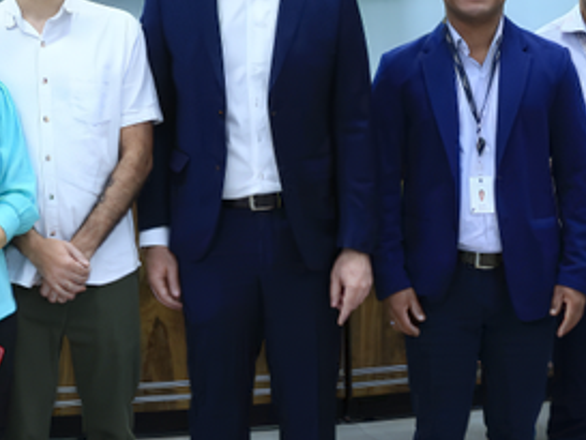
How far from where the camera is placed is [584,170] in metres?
2.85

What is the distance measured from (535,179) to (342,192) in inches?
16.6

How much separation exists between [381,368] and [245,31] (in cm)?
141

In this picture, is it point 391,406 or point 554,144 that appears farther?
point 391,406

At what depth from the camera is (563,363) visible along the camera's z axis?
10.2ft

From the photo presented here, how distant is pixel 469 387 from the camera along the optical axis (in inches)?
113

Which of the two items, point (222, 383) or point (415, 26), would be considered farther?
point (415, 26)

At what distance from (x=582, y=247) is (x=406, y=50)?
1.89 feet

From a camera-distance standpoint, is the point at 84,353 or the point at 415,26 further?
the point at 415,26

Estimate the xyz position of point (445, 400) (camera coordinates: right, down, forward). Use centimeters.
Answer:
(33, 40, 285)

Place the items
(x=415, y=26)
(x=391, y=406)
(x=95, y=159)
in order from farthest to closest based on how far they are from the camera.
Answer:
(x=415, y=26) > (x=391, y=406) > (x=95, y=159)

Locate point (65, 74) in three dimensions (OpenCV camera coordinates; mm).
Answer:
(-474, -305, 2604)

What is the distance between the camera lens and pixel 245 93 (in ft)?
8.78

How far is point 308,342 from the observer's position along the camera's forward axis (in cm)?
272

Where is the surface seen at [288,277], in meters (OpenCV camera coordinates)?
(-0.01, 0.12, 2.70)

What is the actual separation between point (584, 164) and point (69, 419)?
1595mm

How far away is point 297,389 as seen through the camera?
9.00 ft

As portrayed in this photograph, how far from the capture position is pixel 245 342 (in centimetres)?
273

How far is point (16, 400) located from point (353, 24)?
42.2 inches

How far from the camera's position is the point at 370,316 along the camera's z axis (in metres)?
3.72

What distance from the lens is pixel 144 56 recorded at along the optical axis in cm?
266

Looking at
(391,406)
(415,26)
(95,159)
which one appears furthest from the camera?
(415,26)

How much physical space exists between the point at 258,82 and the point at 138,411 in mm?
1287
